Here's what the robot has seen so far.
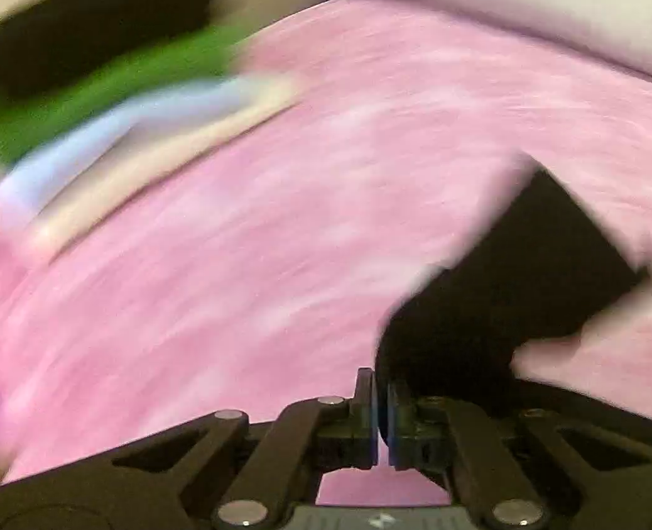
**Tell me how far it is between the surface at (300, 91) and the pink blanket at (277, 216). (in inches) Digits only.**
9.0

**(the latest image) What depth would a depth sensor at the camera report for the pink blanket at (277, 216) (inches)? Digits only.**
14.6

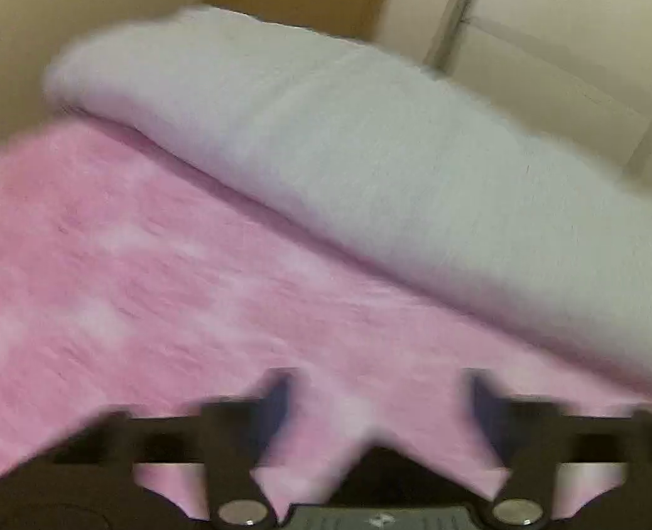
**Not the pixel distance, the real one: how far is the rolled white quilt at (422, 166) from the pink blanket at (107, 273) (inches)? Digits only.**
16.6

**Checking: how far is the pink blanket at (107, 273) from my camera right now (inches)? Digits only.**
19.2

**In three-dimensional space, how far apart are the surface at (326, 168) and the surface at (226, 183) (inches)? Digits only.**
5.6

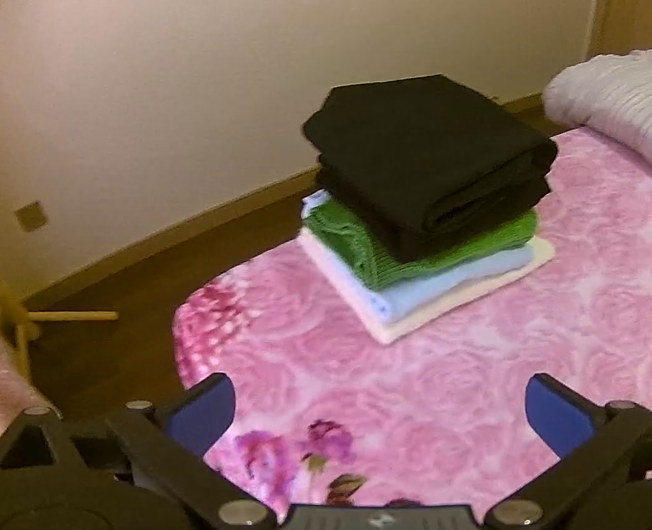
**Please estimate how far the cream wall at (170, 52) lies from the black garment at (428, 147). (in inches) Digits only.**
40.2

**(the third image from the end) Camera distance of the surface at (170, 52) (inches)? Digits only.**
14.1

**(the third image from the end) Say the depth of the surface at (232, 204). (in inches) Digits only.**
15.1

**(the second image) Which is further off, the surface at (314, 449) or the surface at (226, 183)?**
surface at (226, 183)

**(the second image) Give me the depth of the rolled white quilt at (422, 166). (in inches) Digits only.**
24.5

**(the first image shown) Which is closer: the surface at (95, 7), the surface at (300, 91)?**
surface at (95, 7)

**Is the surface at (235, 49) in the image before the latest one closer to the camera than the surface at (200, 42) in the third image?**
yep

